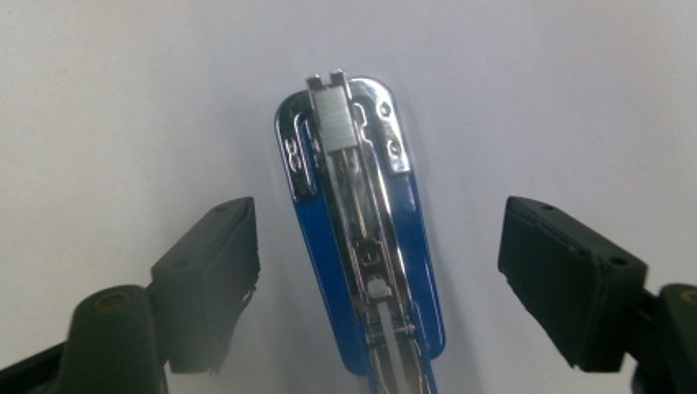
**Question:** How far does the camera sit from pixel [341, 281]?
**Answer:** around 15.7 cm

**Question:** At what distance from the camera does pixel [439, 248] appear?
**Answer:** around 17.1 cm

**Question:** Find the depth of pixel [160, 143].
**Answer:** around 17.6 cm

**Question:** How far away from the viewer does pixel [127, 212] sit?
**Answer:** around 17.6 cm

**Question:** depth of pixel [484, 243]
**Answer:** around 17.1 cm

